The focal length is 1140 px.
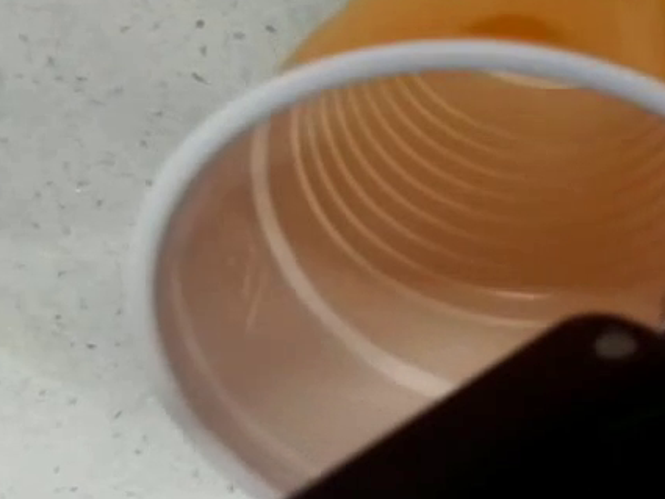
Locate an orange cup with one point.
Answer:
(493, 168)

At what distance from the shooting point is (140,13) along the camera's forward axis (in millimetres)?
307

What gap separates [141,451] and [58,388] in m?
0.034

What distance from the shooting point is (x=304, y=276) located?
7.75 inches

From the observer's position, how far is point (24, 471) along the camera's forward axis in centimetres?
42.1

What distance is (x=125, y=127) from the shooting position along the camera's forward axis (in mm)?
329

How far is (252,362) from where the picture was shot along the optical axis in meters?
0.184

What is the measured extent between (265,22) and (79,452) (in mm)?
177

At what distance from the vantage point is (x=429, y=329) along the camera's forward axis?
0.204 meters

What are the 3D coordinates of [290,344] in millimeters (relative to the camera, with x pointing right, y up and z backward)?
(-6, -15, -191)

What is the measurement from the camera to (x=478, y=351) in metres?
0.204

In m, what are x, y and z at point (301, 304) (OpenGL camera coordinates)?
(-0.004, -0.009, -0.195)

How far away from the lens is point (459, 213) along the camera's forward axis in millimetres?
216
